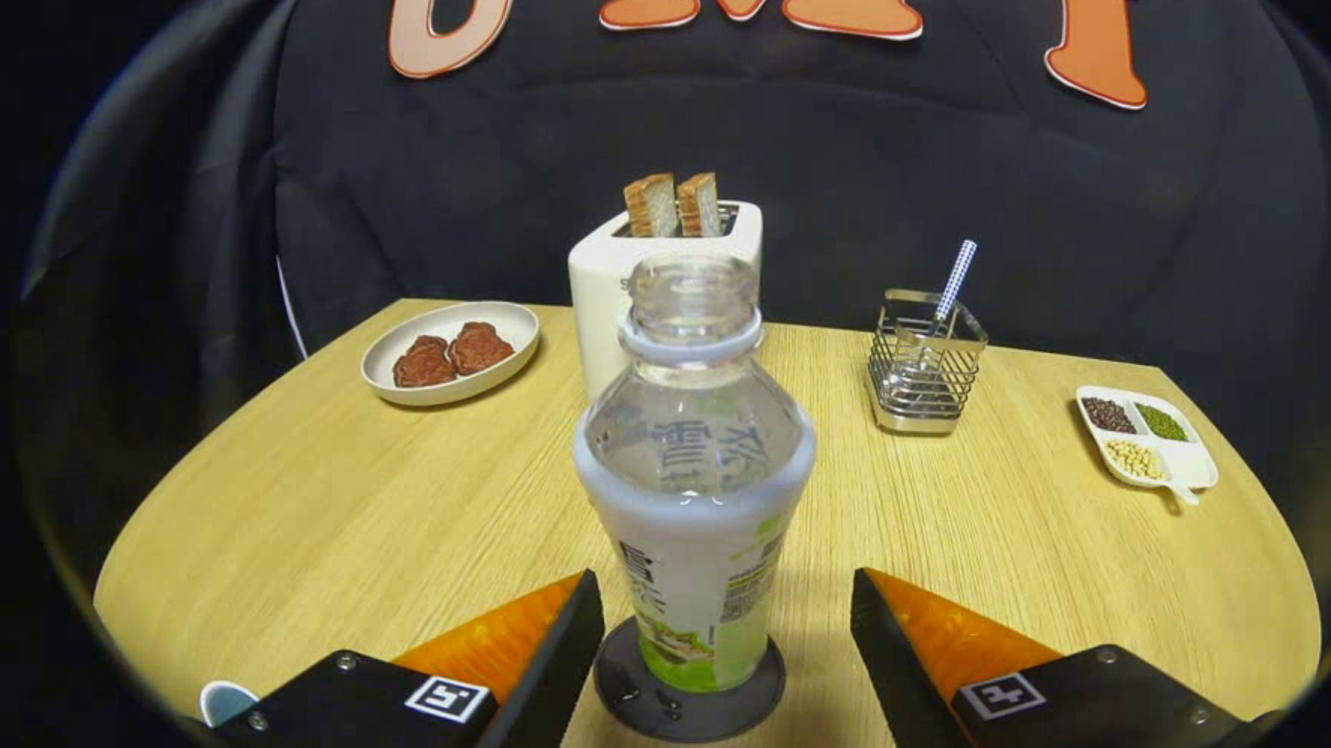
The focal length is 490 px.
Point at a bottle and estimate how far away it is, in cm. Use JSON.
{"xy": [693, 448], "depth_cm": 10.0}
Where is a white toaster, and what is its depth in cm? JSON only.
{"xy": [606, 253], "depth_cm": 27.3}
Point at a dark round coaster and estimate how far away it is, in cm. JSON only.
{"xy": [687, 718], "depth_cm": 16.0}
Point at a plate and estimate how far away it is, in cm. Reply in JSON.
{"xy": [513, 320], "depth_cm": 49.6}
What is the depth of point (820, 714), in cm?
16.9
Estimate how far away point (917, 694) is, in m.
0.081
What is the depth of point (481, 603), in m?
0.214
